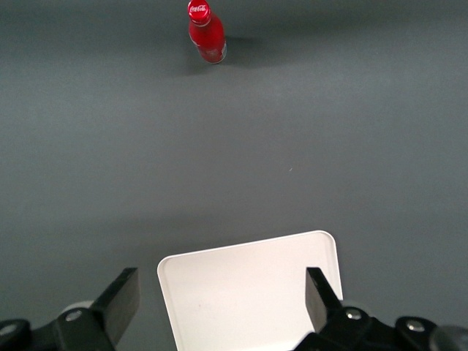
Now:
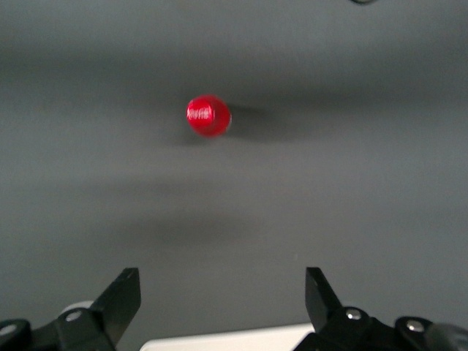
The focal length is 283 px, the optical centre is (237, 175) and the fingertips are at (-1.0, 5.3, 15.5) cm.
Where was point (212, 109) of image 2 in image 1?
[208, 6]
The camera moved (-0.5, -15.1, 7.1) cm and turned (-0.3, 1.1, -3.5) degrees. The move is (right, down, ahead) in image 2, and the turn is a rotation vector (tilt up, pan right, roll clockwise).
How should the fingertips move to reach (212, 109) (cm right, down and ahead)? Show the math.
In image 1: (208, 6)
Lens distortion: small
With the camera's turn undone = (208, 6) rotated by (0.3, -1.1, 3.5) degrees = (213, 2)
Disparity in y = 2 - 109 = -107 px
Pixels from centre = 2 - 175 = -173 px
Depth = (focal length * move down - pixels from centre * move ahead) / disparity = (283 * (-15.1) - (-173) * 7.1) / (-107) = (-4273.3 - (-1228.3)) / (-107) = -3045 / (-107) = 28.5 cm
Right of the camera = (x - centre x) * depth / focal length = (212 - 237) * 28.5 / 283 = -2.5 cm
Down from the camera = (y - centre y) * depth / focal length = (109 - 175) * 28.5 / 283 = -6.6 cm
From the fingertips = (right, down, depth) - fingertips = (-2.5, -6.6, 28.5) - (-1.0, 5.3, 15.5) = (-1.5, -11.9, 13.0) cm
Between the fingers? no
